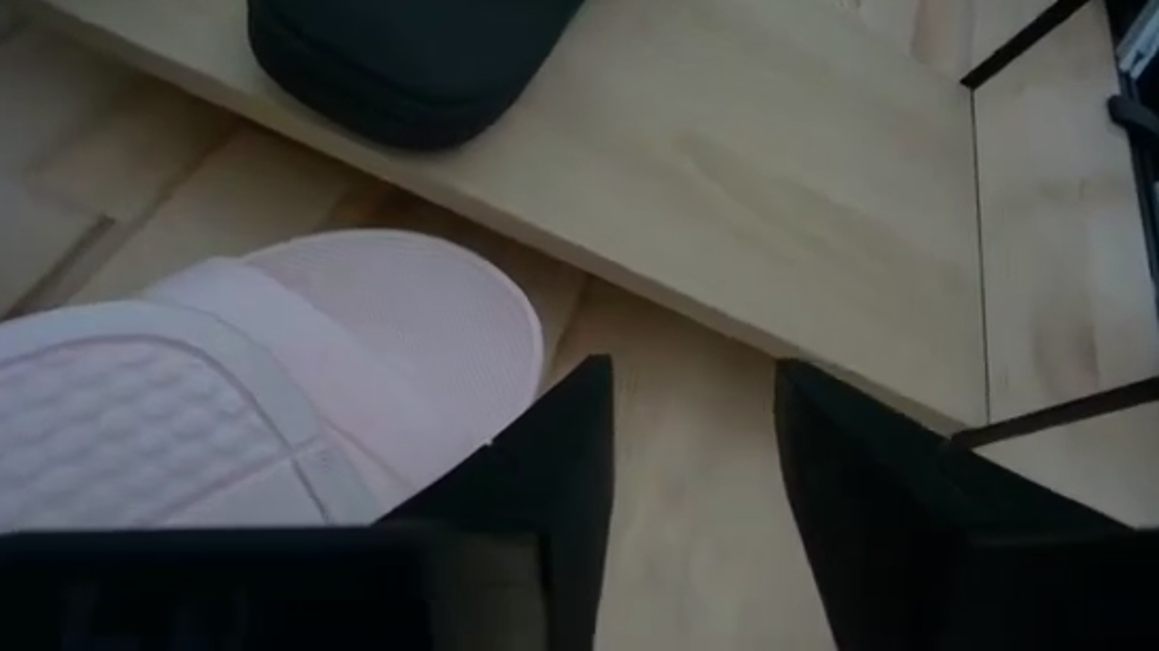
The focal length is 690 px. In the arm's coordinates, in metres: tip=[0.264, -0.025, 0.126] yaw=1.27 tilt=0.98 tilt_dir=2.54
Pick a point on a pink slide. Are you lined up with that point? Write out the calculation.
Pink slide: pixel (270, 395)
Where the gripper would land if it went straight down: (487, 550)
Error right in the picture ≈ -0.066 m
Error up in the picture ≈ 0.009 m
Picture right, in the arm's axes = (cos(yaw), sin(yaw)) = (cos(1.27), sin(1.27)) = (0.296, 0.955)
Picture up, in the arm's axes = (-sin(yaw), cos(yaw)) = (-0.955, 0.296)
Move = error right × picture right + error up × picture up = -0.066 × (0.296, 0.955) + 0.009 × (-0.955, 0.296) = (-0.028, -0.060) m
Goal = tip + move = (0.264, -0.025) + (-0.028, -0.060) = (0.236, -0.085) m
Distance to move = √((-0.028)² + (-0.060)²) = 0.066 m
Lined up (within 0.02 m)? 0.066 ≥ 0.02, so no
